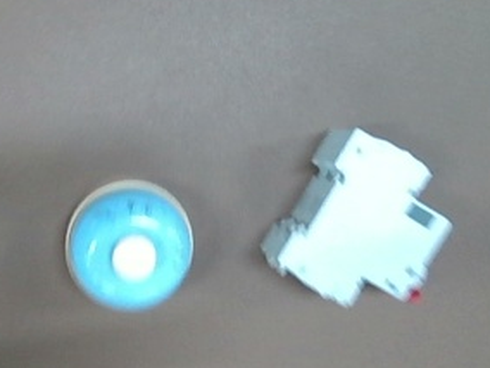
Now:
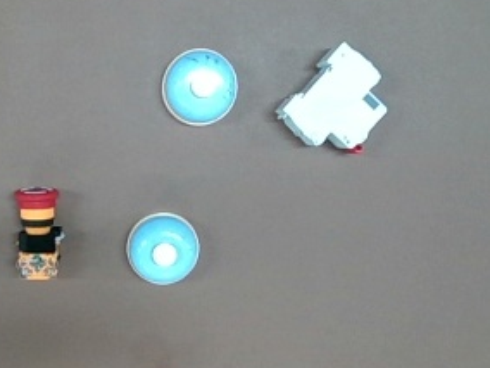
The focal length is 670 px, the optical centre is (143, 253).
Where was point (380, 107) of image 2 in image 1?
[437, 222]
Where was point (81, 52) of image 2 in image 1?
out of view
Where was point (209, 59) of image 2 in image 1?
[134, 205]
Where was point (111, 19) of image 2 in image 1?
out of view
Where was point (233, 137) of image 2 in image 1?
[202, 303]
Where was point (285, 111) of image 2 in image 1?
[280, 262]
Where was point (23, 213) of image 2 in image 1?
out of view
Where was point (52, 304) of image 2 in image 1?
out of view
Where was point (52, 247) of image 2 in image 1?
out of view
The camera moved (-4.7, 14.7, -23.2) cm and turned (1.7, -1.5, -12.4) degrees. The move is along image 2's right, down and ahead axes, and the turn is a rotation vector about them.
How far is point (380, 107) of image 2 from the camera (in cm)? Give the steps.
In image 1: (437, 222)
Lens distortion: small
With the camera's turn undone = (437, 222) rotated by (-1.7, 1.5, 12.4) degrees = (456, 308)
Shift in y = 308 - 107 = 201 px
Pixels from centre = 308 - 253 = 55 px
Depth = (focal length * move down - pixels from centre * move ahead) / shift = (670 * 14.7 - 55 * (-23.2)) / 201 = (9849 - (-1276)) / 201 = 11125 / 201 = 55.3 cm
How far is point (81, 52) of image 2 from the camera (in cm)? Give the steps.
In image 1: out of view, so can't triangulate
Depth ≈ 57.3 cm
